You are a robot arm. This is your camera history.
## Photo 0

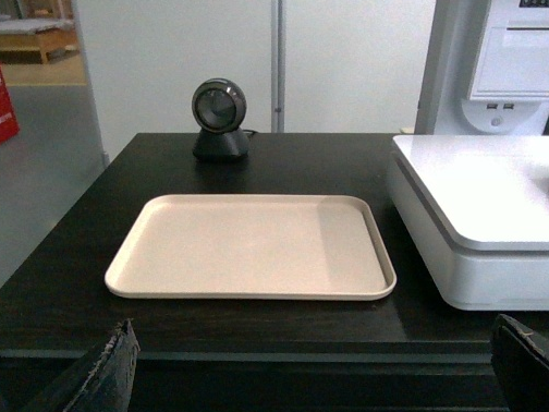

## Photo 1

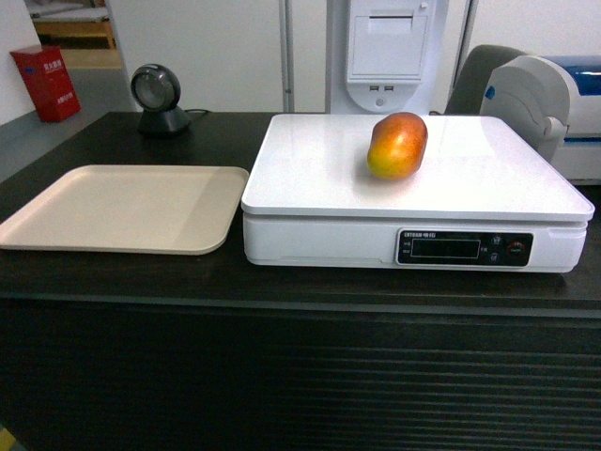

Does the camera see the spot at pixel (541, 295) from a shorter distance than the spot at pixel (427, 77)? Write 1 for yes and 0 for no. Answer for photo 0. 1
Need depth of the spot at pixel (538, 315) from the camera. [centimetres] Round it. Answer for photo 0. 40
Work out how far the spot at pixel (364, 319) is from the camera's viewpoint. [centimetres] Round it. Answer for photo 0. 41
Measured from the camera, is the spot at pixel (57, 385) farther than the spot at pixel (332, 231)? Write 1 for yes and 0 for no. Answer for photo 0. 0
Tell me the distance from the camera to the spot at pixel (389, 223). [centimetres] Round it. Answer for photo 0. 56
